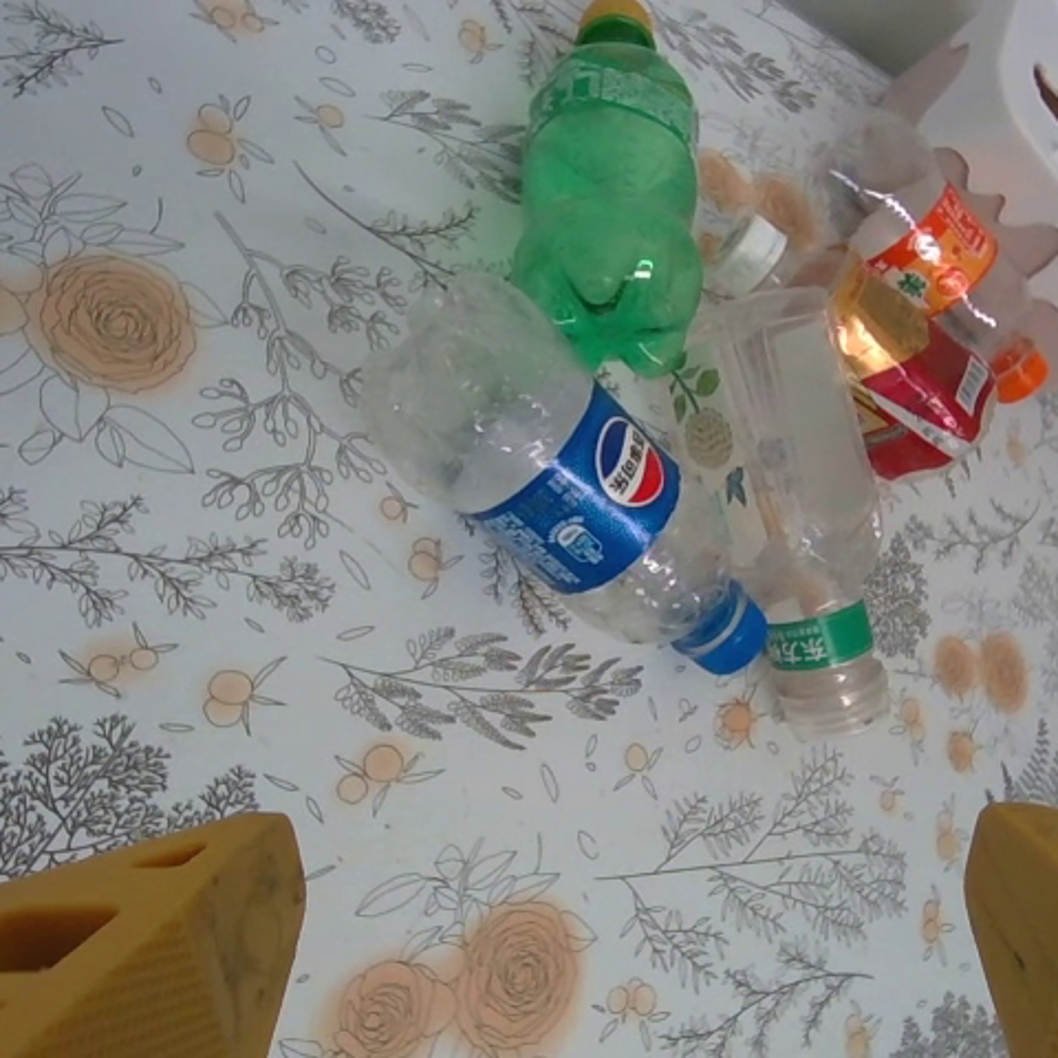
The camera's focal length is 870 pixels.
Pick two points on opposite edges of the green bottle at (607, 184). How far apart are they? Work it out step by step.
Physical size ≈ 5.9 cm
Endpoints: (522, 175), (697, 194)
Size in pixels = √((697 − 522)² + (194 − 175)²) = 176 px
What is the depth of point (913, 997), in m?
0.353
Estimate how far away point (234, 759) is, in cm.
22.9
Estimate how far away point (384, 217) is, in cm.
28.9
